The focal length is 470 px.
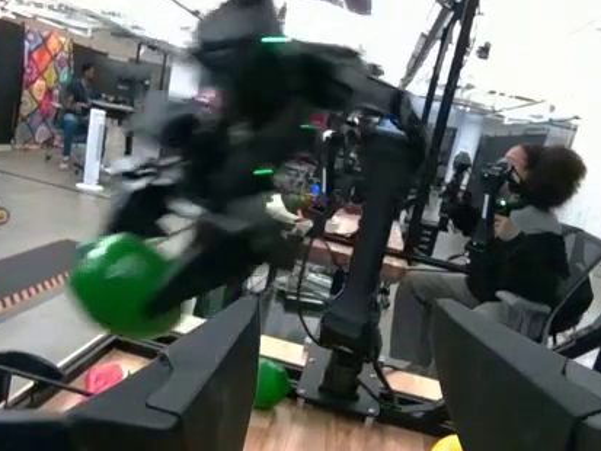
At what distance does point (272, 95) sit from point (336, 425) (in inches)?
20.02

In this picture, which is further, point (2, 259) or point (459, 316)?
point (2, 259)

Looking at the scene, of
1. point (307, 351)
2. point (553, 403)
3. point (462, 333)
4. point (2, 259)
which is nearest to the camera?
point (553, 403)

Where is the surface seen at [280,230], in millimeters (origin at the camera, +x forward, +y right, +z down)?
(372, -16, 4)

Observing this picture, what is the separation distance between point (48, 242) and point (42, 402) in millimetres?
3545

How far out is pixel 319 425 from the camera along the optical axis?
0.67 meters

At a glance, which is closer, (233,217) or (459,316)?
(459,316)

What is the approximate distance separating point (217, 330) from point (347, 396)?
0.68 metres

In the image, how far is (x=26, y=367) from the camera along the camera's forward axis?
24.07 inches

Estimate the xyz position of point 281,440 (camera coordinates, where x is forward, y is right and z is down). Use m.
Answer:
(0.626, -0.025, 0.290)

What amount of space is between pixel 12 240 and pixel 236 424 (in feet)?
13.64

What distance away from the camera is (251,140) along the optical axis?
14.47 inches

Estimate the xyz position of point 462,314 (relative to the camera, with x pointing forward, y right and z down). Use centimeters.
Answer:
(9.3, 3.2, 1.8)

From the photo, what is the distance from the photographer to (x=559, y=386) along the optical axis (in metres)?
0.06

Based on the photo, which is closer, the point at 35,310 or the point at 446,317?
the point at 446,317

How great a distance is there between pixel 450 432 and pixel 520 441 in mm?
712

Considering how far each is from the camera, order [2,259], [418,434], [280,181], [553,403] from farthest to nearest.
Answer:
[2,259], [418,434], [280,181], [553,403]

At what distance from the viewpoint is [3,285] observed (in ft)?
9.49

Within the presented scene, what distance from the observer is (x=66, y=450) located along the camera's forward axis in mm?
35

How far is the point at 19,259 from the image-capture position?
3.32 m

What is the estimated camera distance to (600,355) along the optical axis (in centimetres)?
64.3

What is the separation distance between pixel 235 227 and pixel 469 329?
1.000 feet

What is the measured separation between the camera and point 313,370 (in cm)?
77.5
